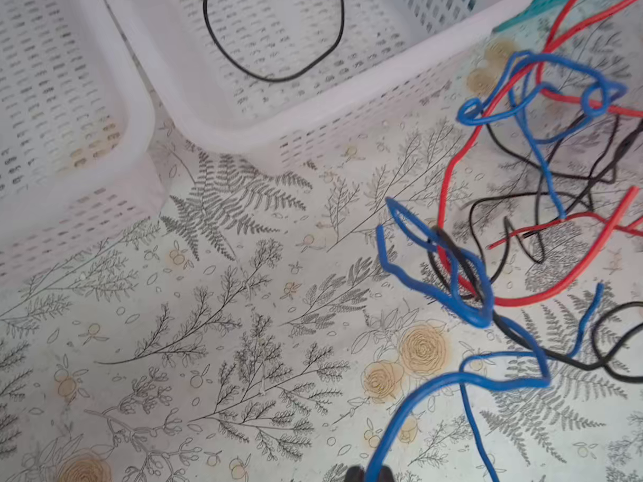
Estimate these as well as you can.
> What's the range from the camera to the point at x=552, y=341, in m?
0.255 metres.
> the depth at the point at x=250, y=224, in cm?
31.1 centimetres.
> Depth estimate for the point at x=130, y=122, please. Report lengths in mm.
223 millimetres.
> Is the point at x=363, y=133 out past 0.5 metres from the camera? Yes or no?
No.
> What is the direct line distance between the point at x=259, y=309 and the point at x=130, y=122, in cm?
14.1 centimetres.
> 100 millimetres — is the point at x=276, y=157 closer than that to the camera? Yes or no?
No.
